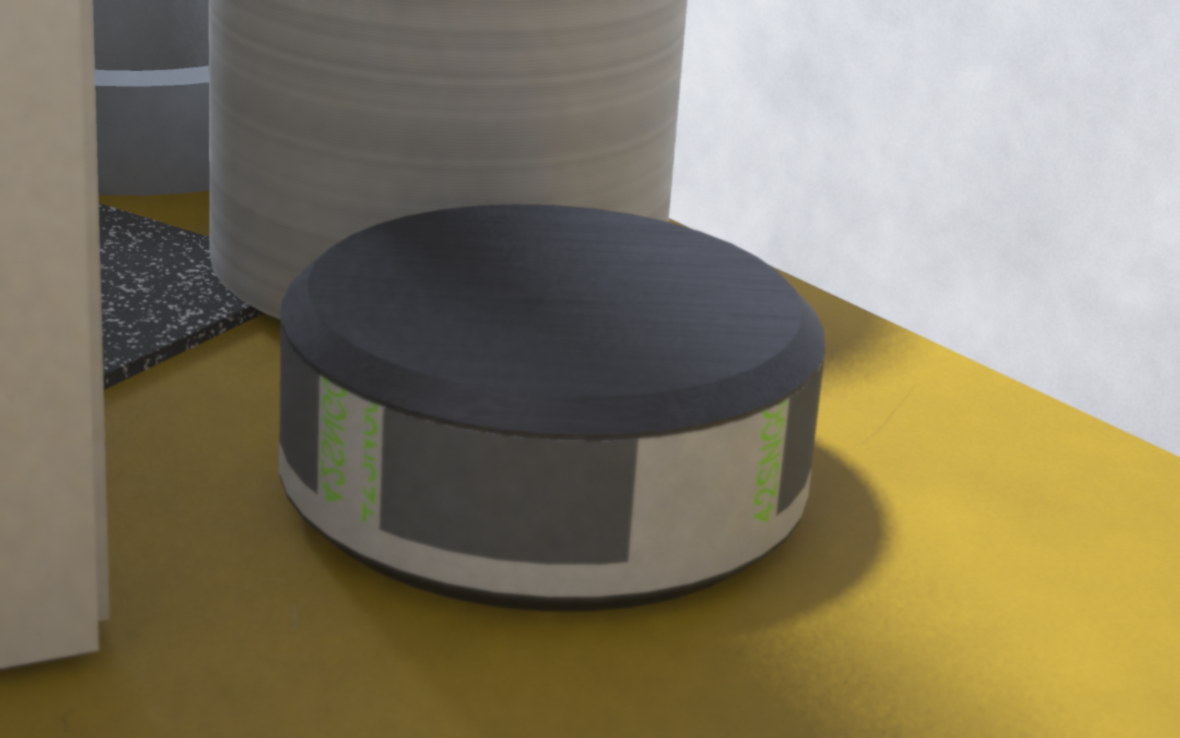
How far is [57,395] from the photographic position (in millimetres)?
288

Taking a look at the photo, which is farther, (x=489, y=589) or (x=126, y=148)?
(x=126, y=148)

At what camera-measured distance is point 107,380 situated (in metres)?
0.39

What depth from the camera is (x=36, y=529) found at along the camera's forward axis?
29.4 cm

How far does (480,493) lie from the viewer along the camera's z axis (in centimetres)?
31.7

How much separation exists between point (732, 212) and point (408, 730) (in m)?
0.61

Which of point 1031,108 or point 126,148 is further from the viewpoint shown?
point 1031,108

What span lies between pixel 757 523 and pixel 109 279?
152 millimetres

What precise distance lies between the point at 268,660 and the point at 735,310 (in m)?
0.09

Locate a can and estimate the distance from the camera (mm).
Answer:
[548,405], 313 mm

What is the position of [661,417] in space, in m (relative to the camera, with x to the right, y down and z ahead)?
(0.010, 0.007, 0.316)

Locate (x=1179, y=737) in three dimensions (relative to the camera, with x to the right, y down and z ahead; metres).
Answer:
(0.081, 0.051, 0.309)

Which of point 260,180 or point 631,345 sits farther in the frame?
point 260,180

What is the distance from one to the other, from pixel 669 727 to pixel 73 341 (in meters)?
0.09

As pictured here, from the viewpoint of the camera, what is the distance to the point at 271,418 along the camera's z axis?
38.1 cm

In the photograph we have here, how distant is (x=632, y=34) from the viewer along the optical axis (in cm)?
39.6

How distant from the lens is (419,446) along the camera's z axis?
12.49 inches

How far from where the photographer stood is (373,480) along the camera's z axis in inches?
12.75
